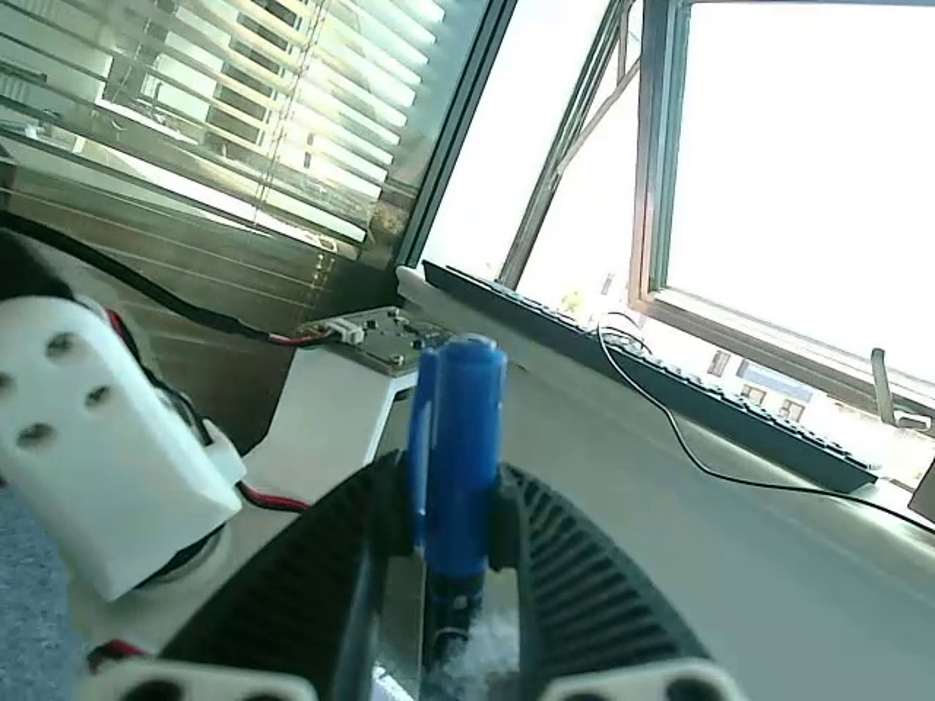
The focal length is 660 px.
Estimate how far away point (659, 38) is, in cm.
78.9
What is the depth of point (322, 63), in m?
0.612
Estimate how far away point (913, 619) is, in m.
0.375
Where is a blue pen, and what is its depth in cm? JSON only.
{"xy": [469, 371], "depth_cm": 11.2}
